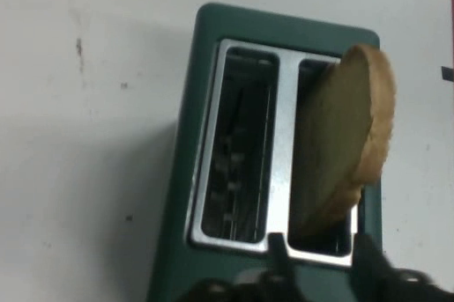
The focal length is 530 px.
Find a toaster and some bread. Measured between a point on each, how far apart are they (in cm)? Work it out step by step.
Toaster: at (174, 218), depth: about 28.7 cm
Bread: at (341, 142), depth: about 29.6 cm
Gap in the image plane: about 10.1 cm
Depth gap = 29.6 - 28.7 = 0.9 cm
Distance = sqrt(gap in the image plane^2 + depth gap^2) = sqrt(10.1^2 + 0.9^2) = 10.1 cm
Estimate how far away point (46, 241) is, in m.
0.437
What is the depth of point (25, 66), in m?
0.506
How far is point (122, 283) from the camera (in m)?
0.431
